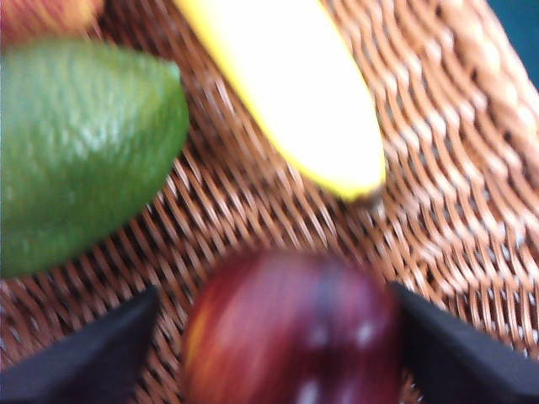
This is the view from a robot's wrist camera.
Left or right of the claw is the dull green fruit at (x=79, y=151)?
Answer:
Left
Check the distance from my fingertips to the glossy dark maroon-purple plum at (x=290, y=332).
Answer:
Around 34 millimetres
